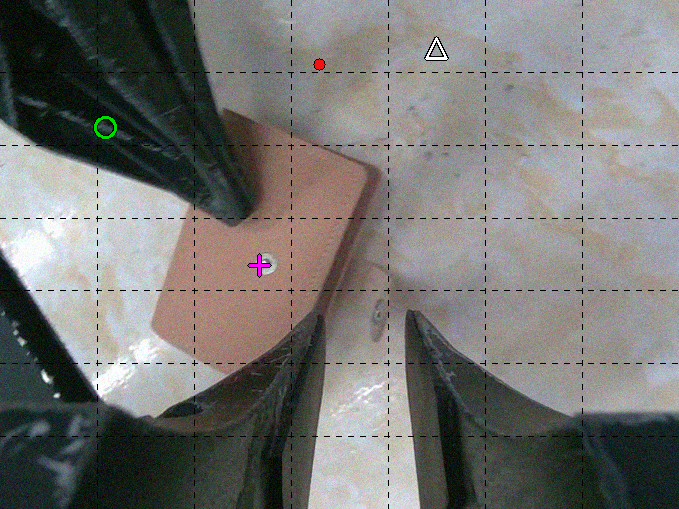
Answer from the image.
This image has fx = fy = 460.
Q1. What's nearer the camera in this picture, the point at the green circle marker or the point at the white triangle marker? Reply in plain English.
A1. Pretty sure it's the point at the green circle marker.

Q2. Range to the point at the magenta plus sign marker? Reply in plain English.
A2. 19.6 cm.

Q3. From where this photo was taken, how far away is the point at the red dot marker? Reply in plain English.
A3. Roughly 20.7 cm.

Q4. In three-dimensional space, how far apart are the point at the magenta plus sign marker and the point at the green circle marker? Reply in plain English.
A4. Somewhere around 7.5 cm.

